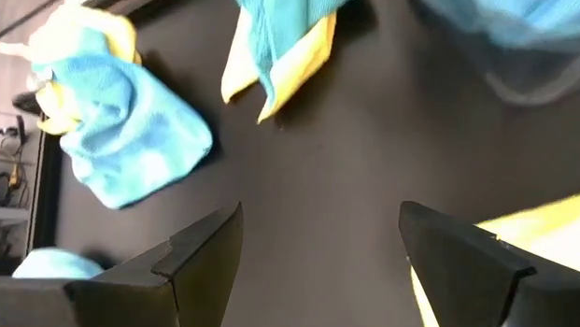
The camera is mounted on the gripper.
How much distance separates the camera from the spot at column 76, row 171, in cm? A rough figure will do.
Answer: About 38 cm
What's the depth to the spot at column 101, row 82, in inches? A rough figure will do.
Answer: About 13 in
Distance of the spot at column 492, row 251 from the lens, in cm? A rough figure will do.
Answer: About 7 cm
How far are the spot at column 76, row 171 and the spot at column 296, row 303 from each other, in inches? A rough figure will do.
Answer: About 13 in
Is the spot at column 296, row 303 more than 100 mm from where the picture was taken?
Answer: Yep
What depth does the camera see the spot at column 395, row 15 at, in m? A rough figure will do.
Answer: About 0.27 m
